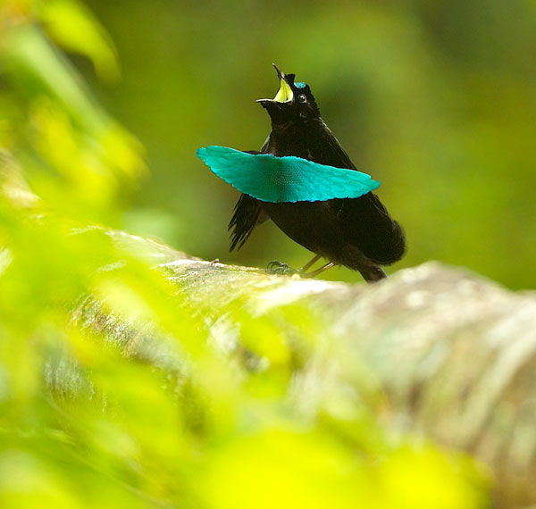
the superb bird-of-paradise how wide
(a) 10.4 inches (b) 5.7 inches (c) 18.8 inches
-> b
Where along the depth axis is the superb bird-of-paradise, counting from the camera?
(a) 86.7 inches (b) 44.0 inches
-> b
